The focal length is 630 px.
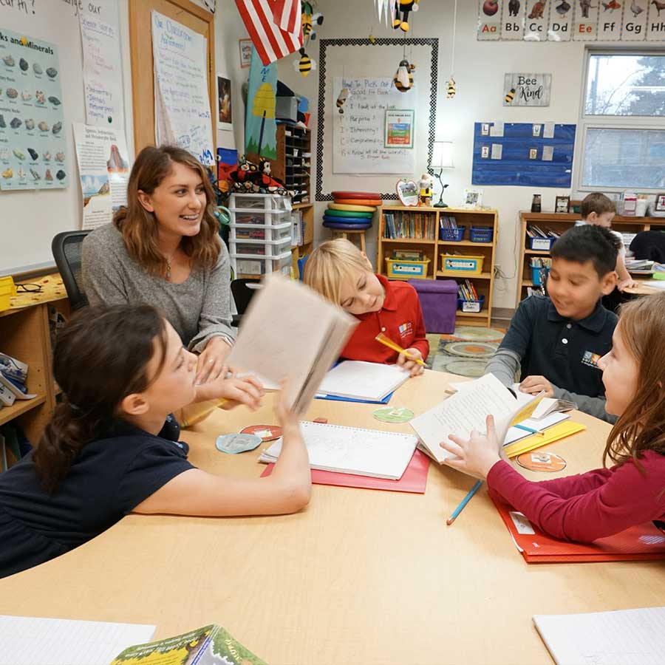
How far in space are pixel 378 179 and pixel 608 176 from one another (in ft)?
6.57

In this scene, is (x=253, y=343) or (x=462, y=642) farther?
(x=253, y=343)

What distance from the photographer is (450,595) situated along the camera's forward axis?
84 centimetres

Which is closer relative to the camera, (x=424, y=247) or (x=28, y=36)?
(x=28, y=36)

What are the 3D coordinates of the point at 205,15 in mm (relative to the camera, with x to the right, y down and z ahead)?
(-770, -1918, 3801)

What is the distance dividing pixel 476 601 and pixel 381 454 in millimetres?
440

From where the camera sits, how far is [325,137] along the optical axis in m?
5.65

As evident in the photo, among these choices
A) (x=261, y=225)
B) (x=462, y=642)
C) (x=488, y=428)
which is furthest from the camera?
(x=261, y=225)

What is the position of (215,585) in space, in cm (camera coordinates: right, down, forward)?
(-16, 34, 85)

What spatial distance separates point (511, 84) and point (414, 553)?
520 cm

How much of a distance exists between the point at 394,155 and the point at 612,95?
1904 mm

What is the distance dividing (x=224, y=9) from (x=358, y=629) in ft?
14.0

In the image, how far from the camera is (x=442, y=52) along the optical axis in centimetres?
534

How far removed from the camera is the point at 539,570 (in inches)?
35.8

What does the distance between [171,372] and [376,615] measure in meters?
0.53

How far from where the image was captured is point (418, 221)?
5.58m

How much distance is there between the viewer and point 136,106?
3111 millimetres

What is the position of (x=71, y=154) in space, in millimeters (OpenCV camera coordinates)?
(-1105, -752, 2660)

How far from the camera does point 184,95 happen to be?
358 cm

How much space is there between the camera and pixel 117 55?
2963 millimetres

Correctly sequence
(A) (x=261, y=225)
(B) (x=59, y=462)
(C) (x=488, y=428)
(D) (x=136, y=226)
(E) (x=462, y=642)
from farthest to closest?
(A) (x=261, y=225) > (D) (x=136, y=226) > (C) (x=488, y=428) > (B) (x=59, y=462) > (E) (x=462, y=642)

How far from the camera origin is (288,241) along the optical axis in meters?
4.44

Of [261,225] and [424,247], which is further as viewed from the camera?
[424,247]
